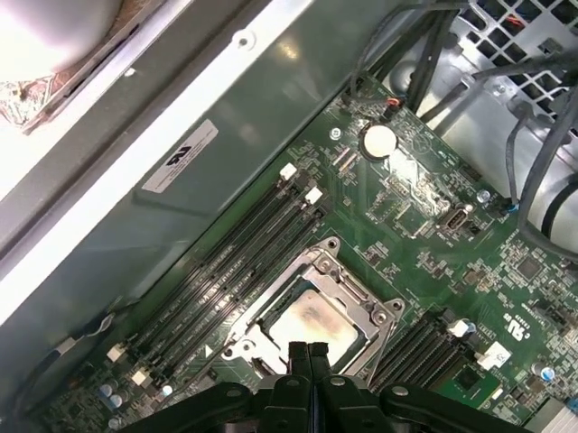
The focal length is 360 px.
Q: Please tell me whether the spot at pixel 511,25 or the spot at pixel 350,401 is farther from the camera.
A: spot at pixel 511,25
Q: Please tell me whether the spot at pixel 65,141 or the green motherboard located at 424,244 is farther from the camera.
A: green motherboard located at 424,244
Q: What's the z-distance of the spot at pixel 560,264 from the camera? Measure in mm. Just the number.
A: 222
